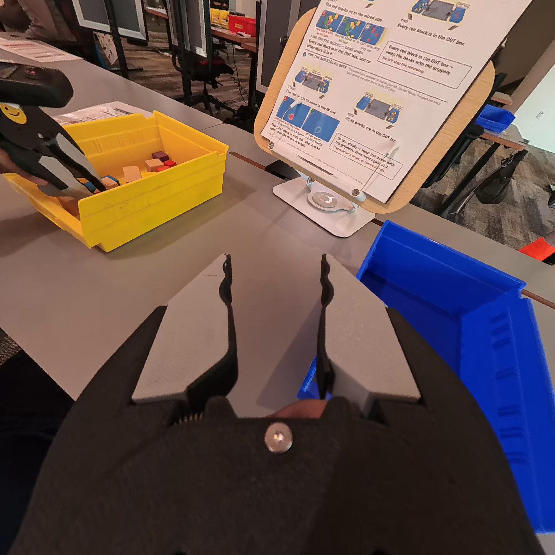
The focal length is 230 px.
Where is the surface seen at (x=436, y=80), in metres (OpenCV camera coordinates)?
(0.228, -0.282, 0.334)

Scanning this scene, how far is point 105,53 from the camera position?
10.089 ft

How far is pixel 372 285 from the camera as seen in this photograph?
1.384 feet

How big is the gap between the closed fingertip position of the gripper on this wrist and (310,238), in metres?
0.341

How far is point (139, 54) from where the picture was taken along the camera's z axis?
416.9 cm

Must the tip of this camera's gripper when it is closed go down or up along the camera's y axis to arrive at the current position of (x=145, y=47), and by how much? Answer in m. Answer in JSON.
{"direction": "up", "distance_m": 4.437}

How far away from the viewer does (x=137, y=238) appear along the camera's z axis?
401 millimetres

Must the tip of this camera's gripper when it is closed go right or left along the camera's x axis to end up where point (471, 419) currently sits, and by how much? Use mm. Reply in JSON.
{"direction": "right", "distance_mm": 48}

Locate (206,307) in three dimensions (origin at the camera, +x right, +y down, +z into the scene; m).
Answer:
(-0.028, 0.012, 0.091)

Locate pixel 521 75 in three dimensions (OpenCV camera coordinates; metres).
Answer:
(4.755, -3.944, 4.536)

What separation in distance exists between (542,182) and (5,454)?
5.412 m

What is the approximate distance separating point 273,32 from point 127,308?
0.929 metres

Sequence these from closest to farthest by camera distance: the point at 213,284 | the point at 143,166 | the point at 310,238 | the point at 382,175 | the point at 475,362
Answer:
1. the point at 213,284
2. the point at 475,362
3. the point at 382,175
4. the point at 310,238
5. the point at 143,166

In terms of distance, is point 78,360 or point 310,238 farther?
point 310,238

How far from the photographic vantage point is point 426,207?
7.558ft

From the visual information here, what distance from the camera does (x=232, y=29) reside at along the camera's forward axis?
91.26 inches

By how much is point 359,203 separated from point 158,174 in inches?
13.01

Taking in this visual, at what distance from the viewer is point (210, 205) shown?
49.4cm

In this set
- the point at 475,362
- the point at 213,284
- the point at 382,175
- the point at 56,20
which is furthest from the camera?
the point at 56,20

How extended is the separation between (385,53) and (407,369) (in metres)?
0.486

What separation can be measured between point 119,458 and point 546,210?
168.84 inches

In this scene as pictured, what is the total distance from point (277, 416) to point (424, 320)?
11.94 inches

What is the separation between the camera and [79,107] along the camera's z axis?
27.11 inches

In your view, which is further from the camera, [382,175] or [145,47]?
[145,47]

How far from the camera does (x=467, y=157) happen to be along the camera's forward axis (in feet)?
11.607

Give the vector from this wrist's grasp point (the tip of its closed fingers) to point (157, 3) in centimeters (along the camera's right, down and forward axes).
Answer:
(-193.6, -441.7, 361.1)

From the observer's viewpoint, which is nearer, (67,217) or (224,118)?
(67,217)
